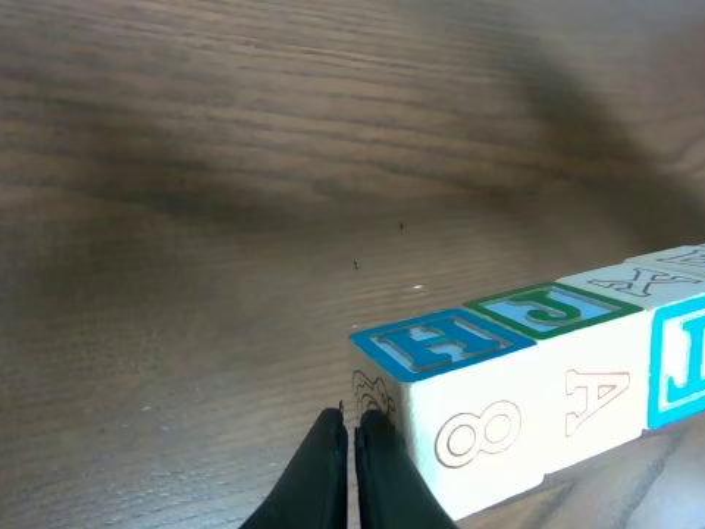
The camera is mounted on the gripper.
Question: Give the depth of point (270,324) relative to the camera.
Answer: About 0.224 meters

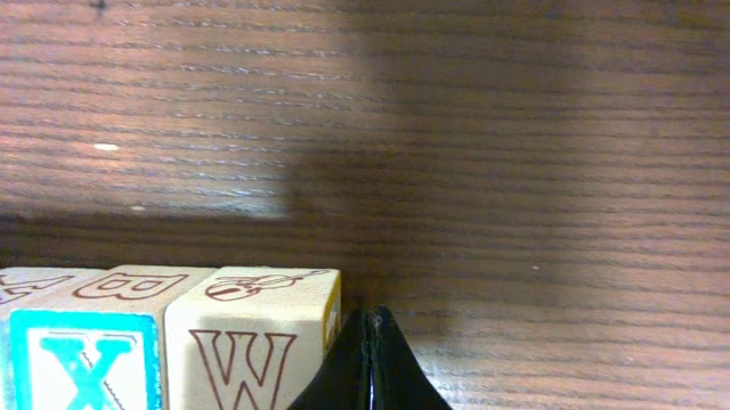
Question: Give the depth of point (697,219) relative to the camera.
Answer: About 0.096 meters

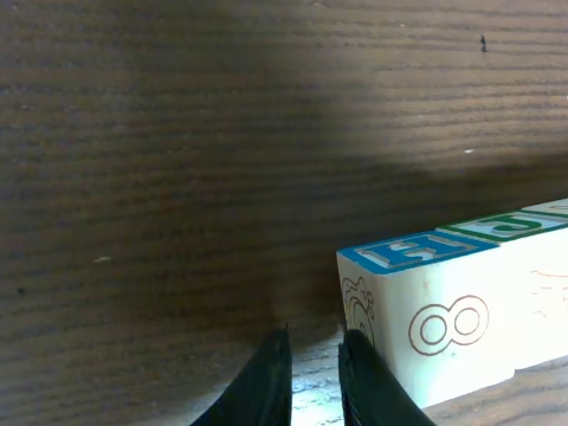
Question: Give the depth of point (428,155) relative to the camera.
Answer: About 0.107 meters

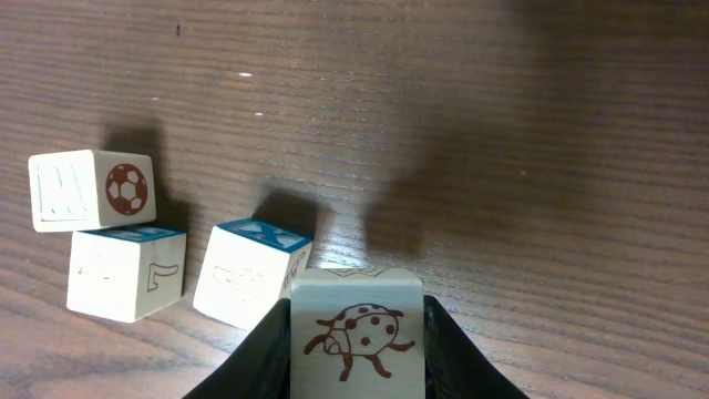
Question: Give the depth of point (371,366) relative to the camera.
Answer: About 0.083 meters

